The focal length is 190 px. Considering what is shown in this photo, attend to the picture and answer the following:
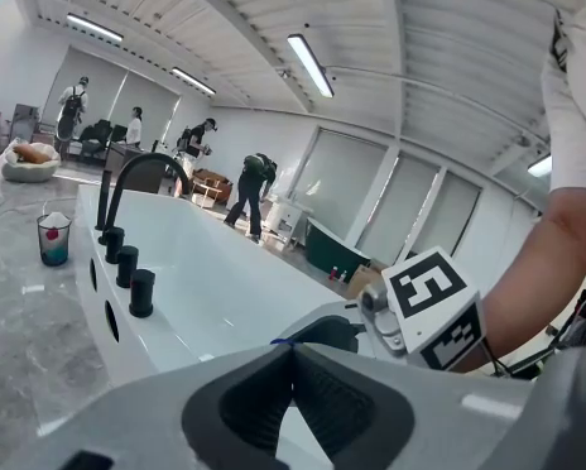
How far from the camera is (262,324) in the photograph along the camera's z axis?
0.939 m

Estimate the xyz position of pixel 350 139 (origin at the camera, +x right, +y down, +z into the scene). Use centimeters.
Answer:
(119.7, -201.4, 373.7)

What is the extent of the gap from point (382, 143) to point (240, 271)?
369.8 cm

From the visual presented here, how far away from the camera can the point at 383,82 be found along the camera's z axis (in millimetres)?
2200

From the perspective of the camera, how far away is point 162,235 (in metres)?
1.120

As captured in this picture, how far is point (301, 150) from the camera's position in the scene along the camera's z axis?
4045 millimetres

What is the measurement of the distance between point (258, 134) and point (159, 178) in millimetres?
3310

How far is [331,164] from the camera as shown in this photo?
3.919 meters

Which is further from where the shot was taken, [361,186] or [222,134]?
[222,134]

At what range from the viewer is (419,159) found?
317.6 cm

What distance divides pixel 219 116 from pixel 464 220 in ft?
21.402

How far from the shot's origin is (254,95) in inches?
165.57

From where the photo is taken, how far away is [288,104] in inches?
155.60

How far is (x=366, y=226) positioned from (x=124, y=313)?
12.501ft

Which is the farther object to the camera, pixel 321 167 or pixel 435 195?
pixel 321 167

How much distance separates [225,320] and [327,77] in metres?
3.610

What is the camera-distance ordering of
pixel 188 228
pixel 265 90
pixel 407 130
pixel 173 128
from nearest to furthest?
pixel 188 228
pixel 407 130
pixel 265 90
pixel 173 128

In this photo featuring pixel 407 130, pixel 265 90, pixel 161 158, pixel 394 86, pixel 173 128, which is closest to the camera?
pixel 161 158

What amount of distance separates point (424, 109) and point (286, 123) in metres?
2.918

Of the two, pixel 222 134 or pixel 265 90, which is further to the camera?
pixel 222 134

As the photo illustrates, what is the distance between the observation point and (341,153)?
3.826 meters

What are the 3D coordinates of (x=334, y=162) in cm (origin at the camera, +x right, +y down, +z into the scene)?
(86.4, -154.6, 389.9)

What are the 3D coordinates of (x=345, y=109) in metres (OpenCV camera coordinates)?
(1.036, -2.516, 3.406)
